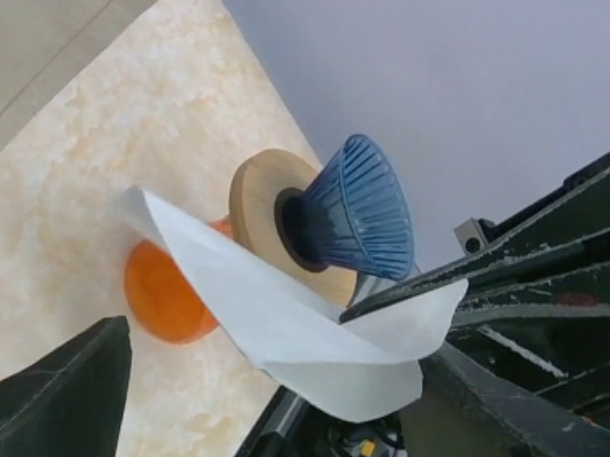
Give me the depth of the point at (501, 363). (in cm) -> 19.8
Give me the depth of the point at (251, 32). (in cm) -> 78.3
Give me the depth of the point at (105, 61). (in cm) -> 53.5
